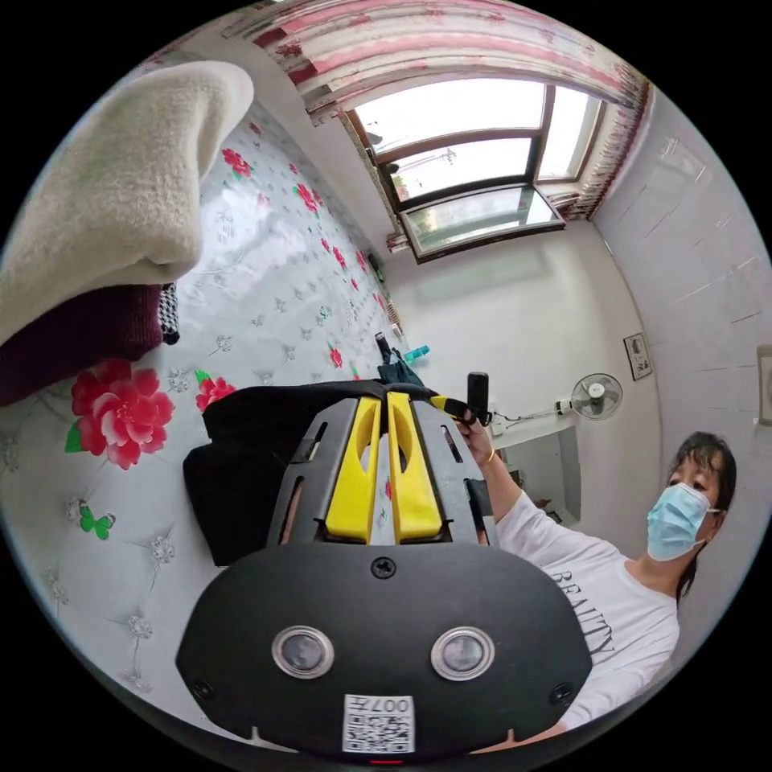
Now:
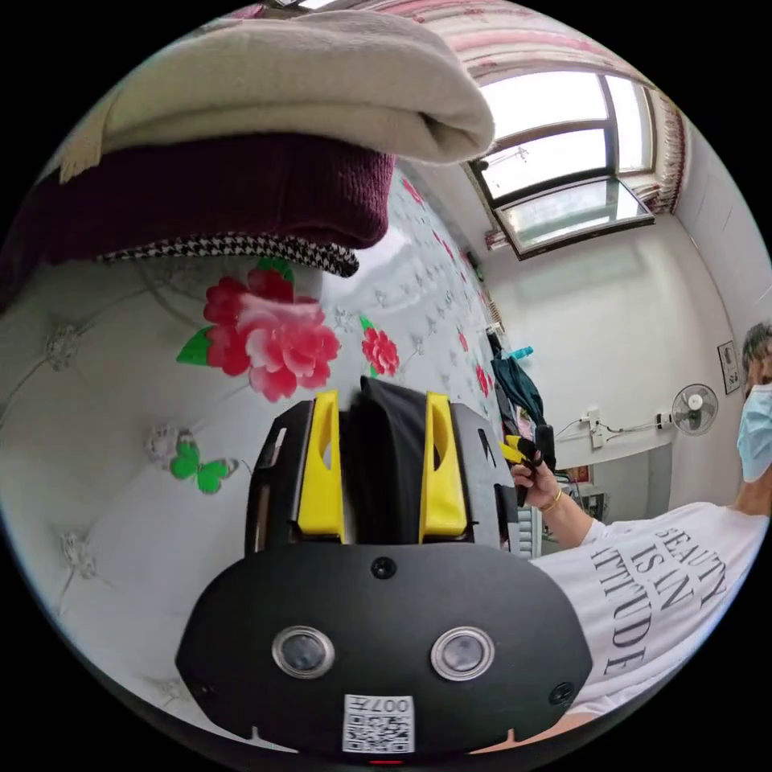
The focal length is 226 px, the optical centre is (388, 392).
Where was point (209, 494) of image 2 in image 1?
[104, 540]
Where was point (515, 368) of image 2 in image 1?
[404, 371]
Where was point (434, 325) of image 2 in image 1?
[292, 351]
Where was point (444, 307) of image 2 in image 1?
[312, 326]
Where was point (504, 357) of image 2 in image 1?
[392, 361]
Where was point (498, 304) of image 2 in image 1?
[396, 305]
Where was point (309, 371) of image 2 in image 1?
[148, 438]
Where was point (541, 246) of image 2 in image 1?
[441, 250]
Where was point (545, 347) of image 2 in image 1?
[442, 346]
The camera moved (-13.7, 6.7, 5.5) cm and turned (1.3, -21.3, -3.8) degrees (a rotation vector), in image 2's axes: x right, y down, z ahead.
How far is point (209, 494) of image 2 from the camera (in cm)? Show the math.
Same point in image 1: (104, 540)
Lens distortion: too large to triangulate
Depth ≈ 12.1 cm
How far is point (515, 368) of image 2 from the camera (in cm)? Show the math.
Same point in image 1: (404, 371)
Lens distortion: too large to triangulate
Depth ≈ 113.9 cm
